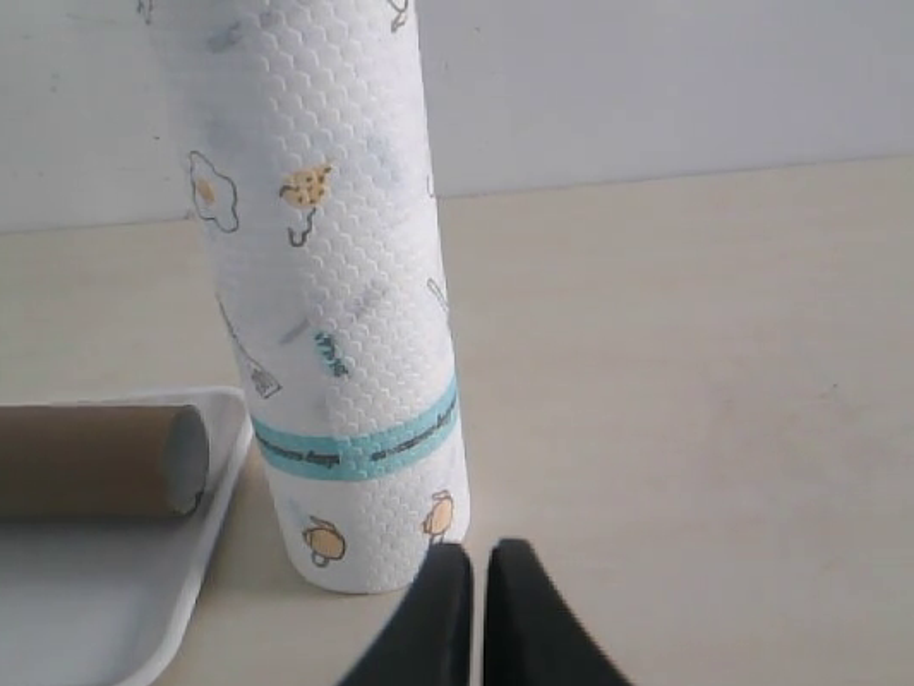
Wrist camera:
the cardboard tube left/right of gripper: left
the tray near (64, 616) gripper-relative location: left: 17.1cm, then down: 14.4cm, then forward: 19.5cm
vertical error from the tool axis to the roll near (295, 95), wrist view: up: 6.3cm
axial distance tip to the roll near (295, 95): 14.8cm
fingertip plane to the cardboard tube: 23.4cm
